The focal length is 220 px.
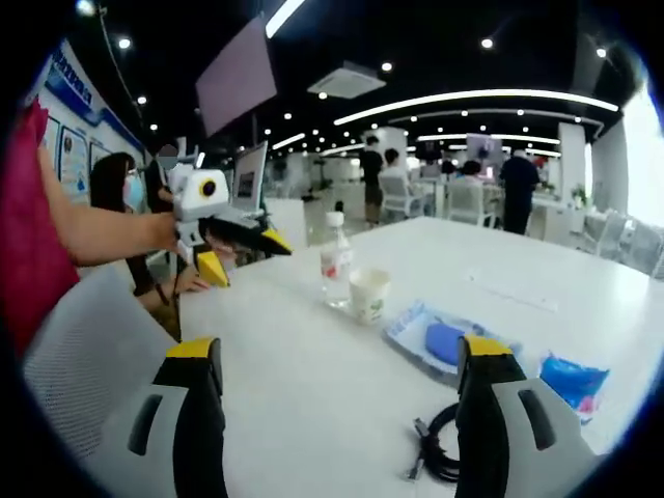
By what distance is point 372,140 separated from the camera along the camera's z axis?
338.2 centimetres

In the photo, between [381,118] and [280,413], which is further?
[381,118]

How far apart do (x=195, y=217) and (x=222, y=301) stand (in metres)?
0.26

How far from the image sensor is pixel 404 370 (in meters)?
0.25

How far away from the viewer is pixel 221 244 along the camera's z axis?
0.29 m

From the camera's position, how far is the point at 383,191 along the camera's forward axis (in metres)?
3.05

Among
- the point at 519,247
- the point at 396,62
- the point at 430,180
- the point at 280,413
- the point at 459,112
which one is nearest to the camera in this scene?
the point at 280,413

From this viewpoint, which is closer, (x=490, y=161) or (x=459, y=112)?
(x=490, y=161)

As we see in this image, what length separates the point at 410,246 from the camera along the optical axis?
0.72 metres

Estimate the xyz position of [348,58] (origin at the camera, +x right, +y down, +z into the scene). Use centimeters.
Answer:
(15.7, -263.2, 228.6)

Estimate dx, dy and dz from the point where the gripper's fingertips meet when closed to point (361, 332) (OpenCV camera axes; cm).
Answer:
(2.9, 8.7, 21.0)

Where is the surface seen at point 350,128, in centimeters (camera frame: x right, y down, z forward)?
(32.5, -286.6, 487.5)

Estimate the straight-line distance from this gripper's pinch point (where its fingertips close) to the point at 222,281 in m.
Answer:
0.14

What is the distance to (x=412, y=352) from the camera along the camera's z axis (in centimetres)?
26.5

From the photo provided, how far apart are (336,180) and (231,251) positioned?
4.91 m

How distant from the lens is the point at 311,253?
71.4 cm

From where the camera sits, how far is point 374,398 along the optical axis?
212 mm

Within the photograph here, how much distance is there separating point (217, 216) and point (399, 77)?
3962mm

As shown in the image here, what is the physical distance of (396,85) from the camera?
10.286 feet

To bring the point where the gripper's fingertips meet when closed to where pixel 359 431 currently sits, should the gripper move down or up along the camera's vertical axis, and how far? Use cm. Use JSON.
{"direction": "down", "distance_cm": 14.2}

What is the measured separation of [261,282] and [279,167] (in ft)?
15.55

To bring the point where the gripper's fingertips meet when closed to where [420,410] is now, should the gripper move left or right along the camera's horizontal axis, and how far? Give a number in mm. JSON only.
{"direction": "right", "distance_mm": 84}

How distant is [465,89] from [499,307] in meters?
4.05

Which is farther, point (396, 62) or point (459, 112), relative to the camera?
point (459, 112)

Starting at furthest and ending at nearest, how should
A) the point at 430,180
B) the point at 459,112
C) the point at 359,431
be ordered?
the point at 459,112, the point at 430,180, the point at 359,431

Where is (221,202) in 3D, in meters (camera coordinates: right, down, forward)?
(-0.160, -0.058, 0.273)

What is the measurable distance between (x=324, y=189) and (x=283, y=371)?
4949mm
